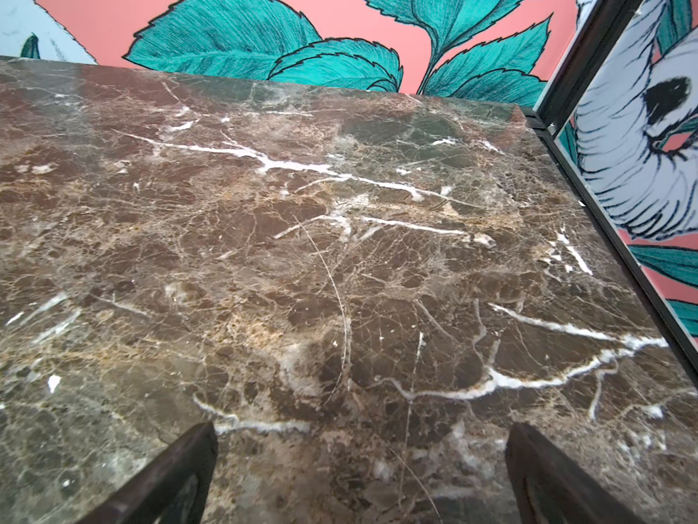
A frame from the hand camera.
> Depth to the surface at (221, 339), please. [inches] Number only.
6.7
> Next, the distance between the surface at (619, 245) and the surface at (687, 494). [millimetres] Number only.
173
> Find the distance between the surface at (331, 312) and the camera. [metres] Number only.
0.185
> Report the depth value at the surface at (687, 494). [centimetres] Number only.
13.9
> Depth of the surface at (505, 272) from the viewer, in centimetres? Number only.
21.4
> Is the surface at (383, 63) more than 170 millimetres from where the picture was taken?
yes
